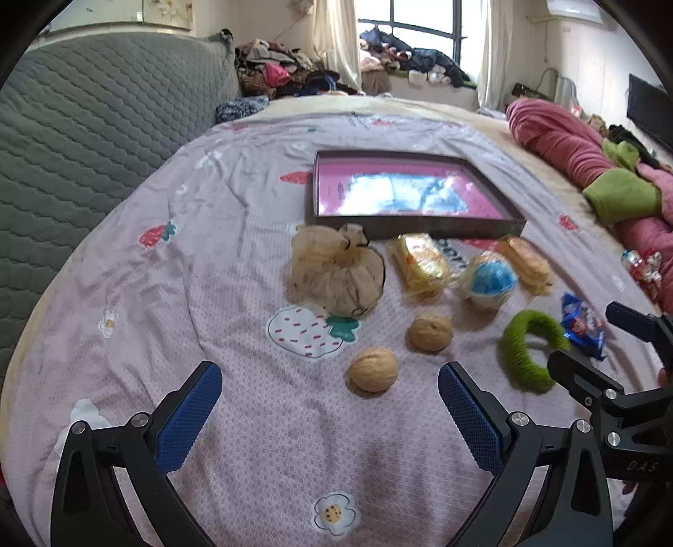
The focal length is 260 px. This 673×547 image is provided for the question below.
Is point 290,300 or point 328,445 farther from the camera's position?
point 290,300

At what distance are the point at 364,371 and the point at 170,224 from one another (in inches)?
13.23

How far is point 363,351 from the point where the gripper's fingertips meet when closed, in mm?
58

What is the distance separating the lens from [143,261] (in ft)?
0.89

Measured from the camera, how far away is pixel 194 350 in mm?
198

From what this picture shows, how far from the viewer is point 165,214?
343 mm

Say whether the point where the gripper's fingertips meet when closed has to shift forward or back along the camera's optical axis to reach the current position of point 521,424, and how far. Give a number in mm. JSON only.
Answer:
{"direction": "back", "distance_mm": 73}

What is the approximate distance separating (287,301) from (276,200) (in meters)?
0.20

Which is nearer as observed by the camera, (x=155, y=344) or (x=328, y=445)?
(x=328, y=445)

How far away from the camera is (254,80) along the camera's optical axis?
1241 millimetres

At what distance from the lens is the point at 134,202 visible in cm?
37.2

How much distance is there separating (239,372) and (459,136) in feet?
2.71

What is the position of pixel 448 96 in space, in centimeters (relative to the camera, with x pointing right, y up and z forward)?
(128.6, 213.2, 209.7)

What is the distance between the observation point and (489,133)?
0.80 m

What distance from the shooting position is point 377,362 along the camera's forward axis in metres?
0.17

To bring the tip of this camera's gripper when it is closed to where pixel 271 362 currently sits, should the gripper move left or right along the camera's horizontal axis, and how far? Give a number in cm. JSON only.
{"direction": "left", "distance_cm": 4.7}

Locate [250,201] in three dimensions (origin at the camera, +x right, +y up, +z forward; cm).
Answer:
(-12.3, 13.1, 36.2)

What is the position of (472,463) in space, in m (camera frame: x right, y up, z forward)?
(0.093, -0.116, 0.125)

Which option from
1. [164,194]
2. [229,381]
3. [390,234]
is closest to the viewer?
[229,381]

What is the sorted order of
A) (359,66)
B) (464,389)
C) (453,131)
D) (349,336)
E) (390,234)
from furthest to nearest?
1. (359,66)
2. (453,131)
3. (390,234)
4. (349,336)
5. (464,389)

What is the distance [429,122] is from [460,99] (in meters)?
2.34

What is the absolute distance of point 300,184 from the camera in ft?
1.32

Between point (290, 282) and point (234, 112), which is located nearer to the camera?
point (290, 282)

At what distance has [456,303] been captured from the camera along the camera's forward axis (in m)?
0.23

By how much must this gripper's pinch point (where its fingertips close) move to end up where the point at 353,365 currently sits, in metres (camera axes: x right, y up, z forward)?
(0.014, -0.019, 0.045)

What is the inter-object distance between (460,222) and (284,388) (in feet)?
0.90

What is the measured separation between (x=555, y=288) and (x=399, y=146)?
17.46 inches
